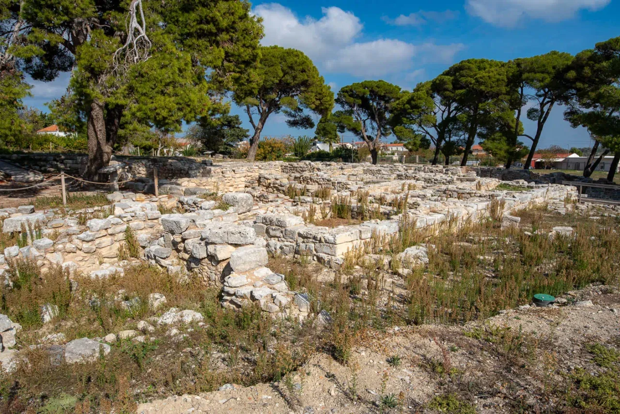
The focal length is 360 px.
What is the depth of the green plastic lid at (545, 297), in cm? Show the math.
Edges: (533, 295), (555, 298)
Real span ≈ 32.0 cm
Span in pixels = √((555 - 533)² + (298 - 295)²) = 22 px
Depth = focal length × real span / span in pixels = 360 × 32.0 / 22 = 523.6 cm
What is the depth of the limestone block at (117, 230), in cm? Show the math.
Edges: (107, 231), (126, 227)
Real span ≈ 41.9 cm
Span in pixels = √((126 - 107)² + (231 - 227)²) = 19 px
Depth = focal length × real span / span in pixels = 360 × 41.9 / 19 = 793.9 cm
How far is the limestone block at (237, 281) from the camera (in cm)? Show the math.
Edges: (224, 280), (248, 281)
Real span ≈ 35.2 cm
Span in pixels = √((248 - 224)² + (281 - 280)²) = 24 px
Depth = focal length × real span / span in pixels = 360 × 35.2 / 24 = 528.0 cm
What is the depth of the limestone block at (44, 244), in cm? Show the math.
Edges: (33, 246), (53, 241)
Real span ≈ 37.7 cm
Span in pixels = √((53 - 33)² + (246 - 241)²) = 21 px
Depth = focal length × real span / span in pixels = 360 × 37.7 / 21 = 646.3 cm
